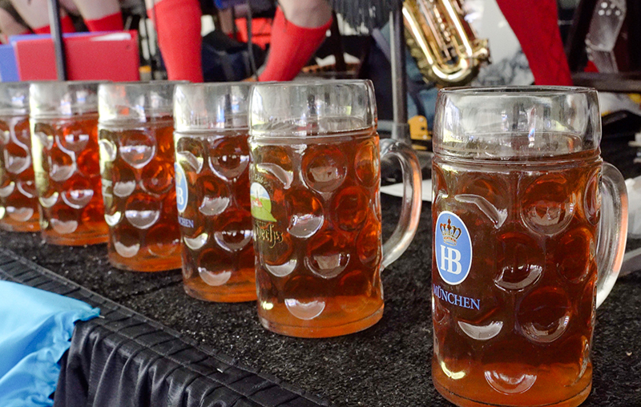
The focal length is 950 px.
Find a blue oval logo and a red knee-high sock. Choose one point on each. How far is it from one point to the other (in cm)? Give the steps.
Blue oval logo: pixel (452, 248), depth: about 60.7 cm
Red knee-high sock: pixel (291, 48), depth: about 158.3 cm
Gap in the image plane: about 31.7 cm
Depth gap = 158.3 - 60.7 = 97.6 cm
Distance = sqrt(gap in the image plane^2 + depth gap^2) = sqrt(31.7^2 + 97.6^2) = 102.6 cm
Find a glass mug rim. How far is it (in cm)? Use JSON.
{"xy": [516, 122], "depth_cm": 57.5}
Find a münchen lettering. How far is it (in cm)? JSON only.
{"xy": [456, 298], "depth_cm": 60.9}
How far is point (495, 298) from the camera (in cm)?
59.5
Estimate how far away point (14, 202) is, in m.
1.155
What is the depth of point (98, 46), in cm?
155.2
